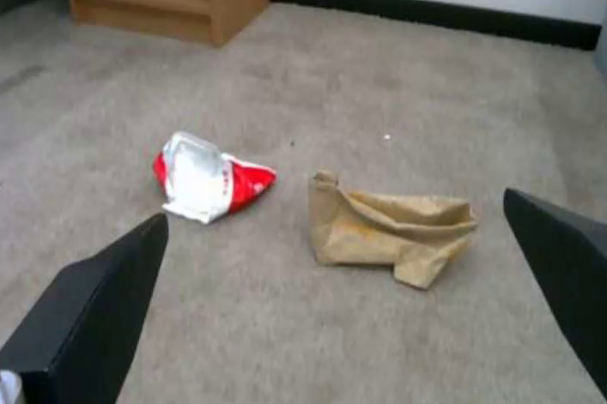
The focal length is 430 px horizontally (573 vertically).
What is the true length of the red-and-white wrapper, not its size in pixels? 13.5 cm.
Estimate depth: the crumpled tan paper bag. 47.2 cm.
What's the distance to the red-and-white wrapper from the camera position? 53.6 cm.
